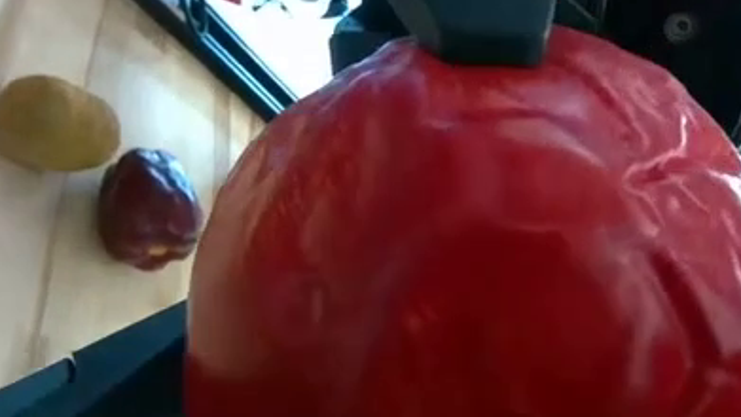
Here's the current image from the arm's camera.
**Question:** Find: distance between gripper tips and the red fruit at (497, 351).
**Answer:** 49 millimeters

